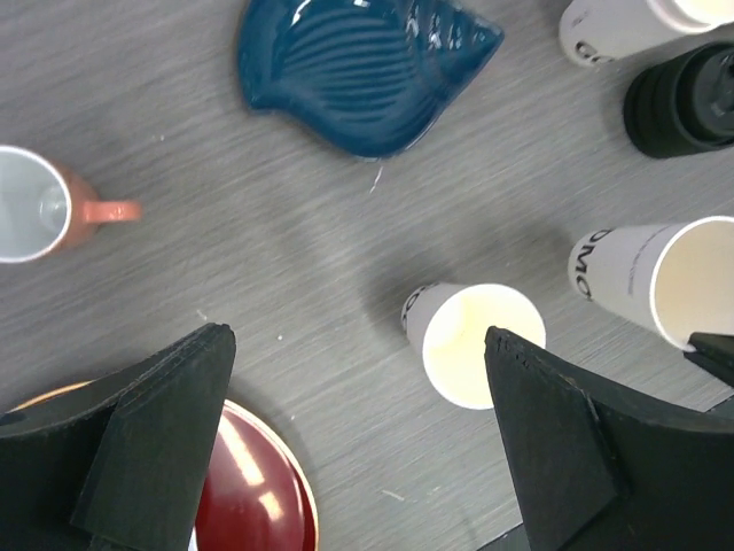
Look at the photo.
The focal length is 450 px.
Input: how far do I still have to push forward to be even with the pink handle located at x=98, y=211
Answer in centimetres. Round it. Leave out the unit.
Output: 14
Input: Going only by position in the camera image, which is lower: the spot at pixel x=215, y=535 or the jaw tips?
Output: the spot at pixel x=215, y=535
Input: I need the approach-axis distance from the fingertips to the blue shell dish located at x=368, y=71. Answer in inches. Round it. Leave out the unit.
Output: 11
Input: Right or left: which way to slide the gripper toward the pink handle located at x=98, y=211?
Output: left
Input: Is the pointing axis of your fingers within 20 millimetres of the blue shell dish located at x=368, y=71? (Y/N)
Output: N
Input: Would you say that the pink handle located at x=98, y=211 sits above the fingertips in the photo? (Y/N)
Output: Y
